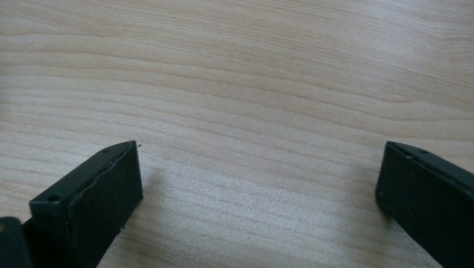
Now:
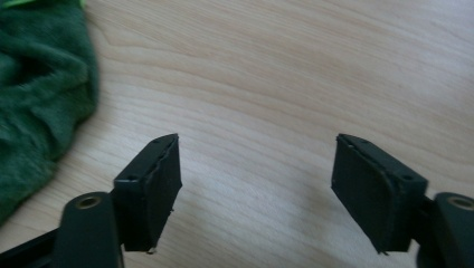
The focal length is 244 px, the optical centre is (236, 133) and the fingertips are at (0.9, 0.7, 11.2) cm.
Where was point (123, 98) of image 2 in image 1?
[17, 91]
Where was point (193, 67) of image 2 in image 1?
[103, 47]
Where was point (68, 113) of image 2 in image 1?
out of view
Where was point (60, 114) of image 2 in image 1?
out of view
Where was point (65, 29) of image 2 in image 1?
out of view
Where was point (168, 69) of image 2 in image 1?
[73, 53]
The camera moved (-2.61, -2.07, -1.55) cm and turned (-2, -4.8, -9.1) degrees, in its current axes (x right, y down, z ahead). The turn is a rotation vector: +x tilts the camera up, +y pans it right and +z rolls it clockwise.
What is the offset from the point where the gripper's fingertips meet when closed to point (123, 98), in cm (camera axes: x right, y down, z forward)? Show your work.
Match in image 1: (17, 91)
Lens distortion: small
Without the rotation = (17, 91) rotated by (2, 4.8, 9.1) degrees = (59, 55)
Parallax in x = 59 - 123 = -64 px
Pixels from centre = 59 - 236 = -177 px
Depth = (focal length × move right - pixels from centre × move ahead) / parallax = (244 × (-2.61) - (-177) × (-1.55)) / (-64) = (-636.84 - 274.35) / (-64) = -911.19 / (-64) = 14.2 cm
Right of the camera = (x - centre x) × depth / focal length = (123 - 236) × 14.2 / 244 = -6.6 cm
Down from the camera = (y - centre y) × depth / focal length = (98 - 133) × 14.2 / 244 = -2.0 cm
Offset = (right, down, depth) - fingertips = (-6.6, -2.0, 14.2) - (0.9, 0.7, 11.2) = (-7.5, -2.7, 3.0) cm
If I closed now, would that point be between the fingertips? no
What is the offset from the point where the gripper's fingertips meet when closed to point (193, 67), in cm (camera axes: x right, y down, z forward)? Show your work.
Match in image 1: (103, 47)
Lens distortion: small
Without the rotation = (103, 47) rotated by (2, 4.8, 9.1) degrees = (142, 23)
Parallax in x = 142 - 193 = -51 px
Pixels from centre = 142 - 236 = -94 px
Depth = (focal length × move right - pixels from centre × move ahead) / parallax = (244 × (-2.61) - (-94) × (-1.55)) / (-51) = (-636.84 - 145.7) / (-51) = -782.54 / (-51) = 15.3 cm
Right of the camera = (x - centre x) × depth / focal length = (193 - 236) × 15.3 / 244 = -2.7 cm
Down from the camera = (y - centre y) × depth / focal length = (67 - 133) × 15.3 / 244 = -4.1 cm
Offset = (right, down, depth) - fingertips = (-2.7, -4.1, 15.3) - (0.9, 0.7, 11.2) = (-3.6, -4.8, 4.1) cm
If I closed now, would that point be between the fingertips? no
